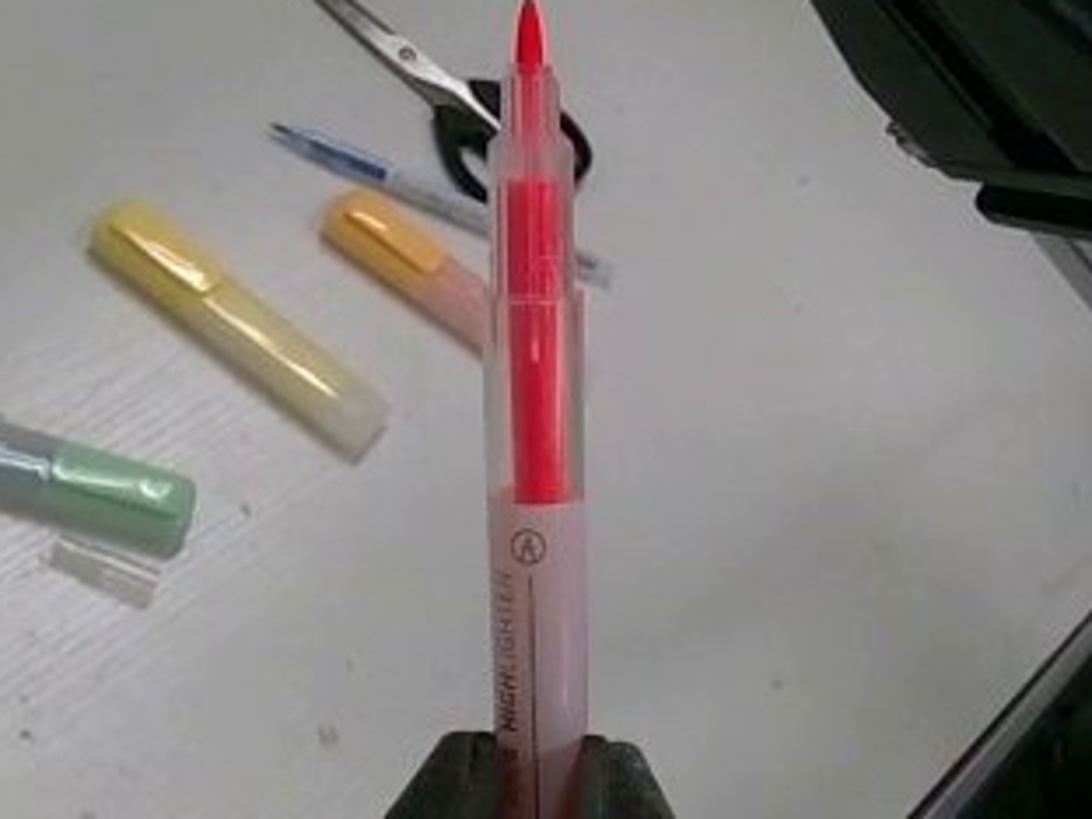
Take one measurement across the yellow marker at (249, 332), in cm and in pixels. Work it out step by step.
Real span ≈ 11.6 cm
Endpoints: (104, 217), (376, 433)
Span in pixels = √((376 − 104)² + (433 − 217)²) = 347 px
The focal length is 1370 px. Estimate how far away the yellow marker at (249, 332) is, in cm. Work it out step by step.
Depth = focal length × real span ÷ span in pixels = 1370 × 11.6 ÷ 347 = 45.8 cm
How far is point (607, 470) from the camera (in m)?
0.533
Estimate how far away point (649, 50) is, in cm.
62.7
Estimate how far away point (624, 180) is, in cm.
59.1
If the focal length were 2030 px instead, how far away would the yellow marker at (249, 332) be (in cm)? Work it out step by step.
Depth = focal length × real span ÷ span in pixels = 2030 × 11.6 ÷ 347 = 67.9 cm
